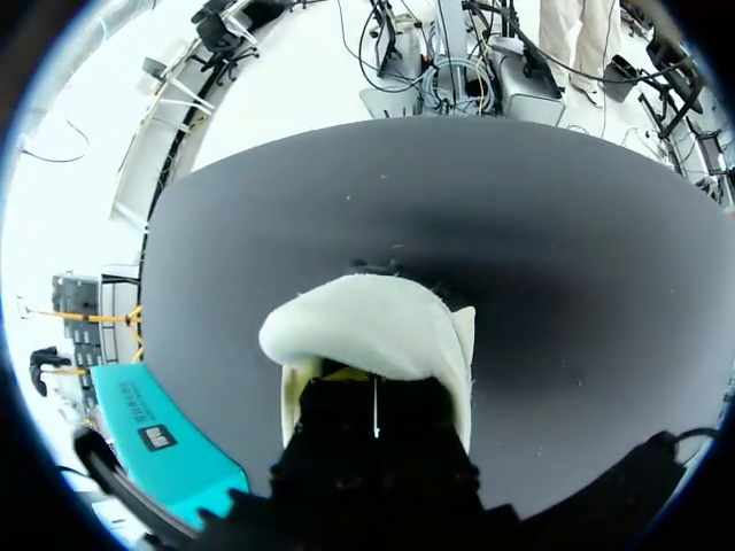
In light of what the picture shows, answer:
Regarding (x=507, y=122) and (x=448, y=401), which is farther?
(x=507, y=122)

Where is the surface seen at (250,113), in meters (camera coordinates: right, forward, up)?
(-0.996, 1.485, 1.287)

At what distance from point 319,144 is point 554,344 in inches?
10.04

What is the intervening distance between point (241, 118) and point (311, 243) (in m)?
2.11

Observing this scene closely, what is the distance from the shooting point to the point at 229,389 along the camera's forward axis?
0.21 meters

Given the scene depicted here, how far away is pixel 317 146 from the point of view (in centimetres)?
20.5

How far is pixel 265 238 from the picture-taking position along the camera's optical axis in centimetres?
21.0

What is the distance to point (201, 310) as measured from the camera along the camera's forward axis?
0.24 m

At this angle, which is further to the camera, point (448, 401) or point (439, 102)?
point (439, 102)

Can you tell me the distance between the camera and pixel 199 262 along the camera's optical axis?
0.25 meters

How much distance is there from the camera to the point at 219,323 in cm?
22.3

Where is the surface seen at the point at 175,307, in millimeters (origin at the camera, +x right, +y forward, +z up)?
(-295, 269, -55)

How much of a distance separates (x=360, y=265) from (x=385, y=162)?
0.277 feet

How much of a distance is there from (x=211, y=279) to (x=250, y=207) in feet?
0.32

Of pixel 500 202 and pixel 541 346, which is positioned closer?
pixel 541 346

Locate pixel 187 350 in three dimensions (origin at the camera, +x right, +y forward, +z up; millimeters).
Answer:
(-255, 247, -111)

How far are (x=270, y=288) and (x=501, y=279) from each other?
0.604 ft

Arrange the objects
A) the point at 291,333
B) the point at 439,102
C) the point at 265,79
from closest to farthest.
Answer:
1. the point at 291,333
2. the point at 439,102
3. the point at 265,79

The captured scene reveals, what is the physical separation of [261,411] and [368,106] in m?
1.00

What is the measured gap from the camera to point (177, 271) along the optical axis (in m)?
0.27

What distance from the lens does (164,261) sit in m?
0.30

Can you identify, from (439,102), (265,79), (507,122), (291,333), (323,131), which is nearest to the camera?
(291,333)

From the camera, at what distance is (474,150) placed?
0.16 m
